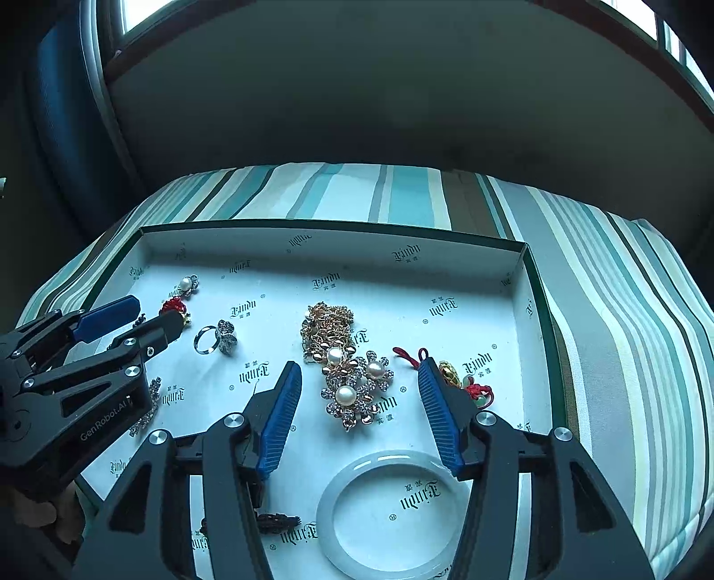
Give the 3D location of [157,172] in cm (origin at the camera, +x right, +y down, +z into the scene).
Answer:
(-61.0, -37.8, 58.7)

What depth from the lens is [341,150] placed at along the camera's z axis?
523mm

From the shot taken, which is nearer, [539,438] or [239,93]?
[539,438]

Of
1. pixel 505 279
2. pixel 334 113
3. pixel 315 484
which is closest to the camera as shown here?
pixel 315 484

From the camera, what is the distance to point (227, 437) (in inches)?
2.53

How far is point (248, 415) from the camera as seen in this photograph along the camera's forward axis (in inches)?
3.07

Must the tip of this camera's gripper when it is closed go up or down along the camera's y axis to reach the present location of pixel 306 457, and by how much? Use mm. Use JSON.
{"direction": "down", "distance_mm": 39}

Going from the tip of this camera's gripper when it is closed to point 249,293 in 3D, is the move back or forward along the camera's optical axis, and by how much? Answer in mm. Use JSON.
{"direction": "forward", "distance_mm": 48}

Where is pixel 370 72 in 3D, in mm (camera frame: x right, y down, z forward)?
(18, -420, 378)

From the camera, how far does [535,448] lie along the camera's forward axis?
62 mm

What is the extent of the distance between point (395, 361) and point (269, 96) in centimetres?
57.6

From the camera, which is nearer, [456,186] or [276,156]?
[456,186]

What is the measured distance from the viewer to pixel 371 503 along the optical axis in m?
0.10

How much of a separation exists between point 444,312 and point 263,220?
0.13 metres

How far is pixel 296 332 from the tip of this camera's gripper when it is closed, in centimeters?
5.0

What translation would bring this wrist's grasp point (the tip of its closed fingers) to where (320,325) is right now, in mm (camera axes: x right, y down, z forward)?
(-23, -21, 21)

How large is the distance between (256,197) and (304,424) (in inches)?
10.05

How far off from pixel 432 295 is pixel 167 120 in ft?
2.51

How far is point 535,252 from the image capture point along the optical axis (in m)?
0.21

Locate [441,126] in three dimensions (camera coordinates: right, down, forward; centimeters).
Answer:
(15.8, -33.9, 44.5)

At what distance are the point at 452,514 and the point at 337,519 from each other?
5.2cm

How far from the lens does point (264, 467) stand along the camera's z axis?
0.06m

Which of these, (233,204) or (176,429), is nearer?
(176,429)

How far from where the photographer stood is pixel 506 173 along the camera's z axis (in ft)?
1.61

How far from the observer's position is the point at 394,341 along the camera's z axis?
14.9 centimetres

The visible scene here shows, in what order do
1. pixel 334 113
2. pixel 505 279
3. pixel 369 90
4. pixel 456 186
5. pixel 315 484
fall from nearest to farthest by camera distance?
pixel 315 484
pixel 505 279
pixel 456 186
pixel 369 90
pixel 334 113

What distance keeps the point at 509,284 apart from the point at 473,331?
0.155 ft
